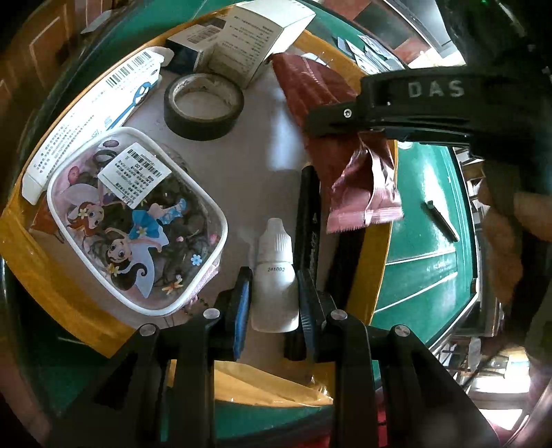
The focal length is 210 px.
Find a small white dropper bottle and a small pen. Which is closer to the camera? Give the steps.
Small white dropper bottle: pixel (276, 276), depth ≈ 10.9 cm
Small pen: pixel (442, 221), depth ≈ 28.4 cm
Compare the depths: 10.9 < 28.4
Closer to the camera: small white dropper bottle
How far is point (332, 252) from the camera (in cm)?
15.6
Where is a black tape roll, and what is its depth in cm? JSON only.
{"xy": [204, 107], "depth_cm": 12.9}
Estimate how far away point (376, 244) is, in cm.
14.1
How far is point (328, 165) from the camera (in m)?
0.12
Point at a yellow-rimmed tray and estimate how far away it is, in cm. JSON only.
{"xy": [376, 253], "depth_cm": 13.8}
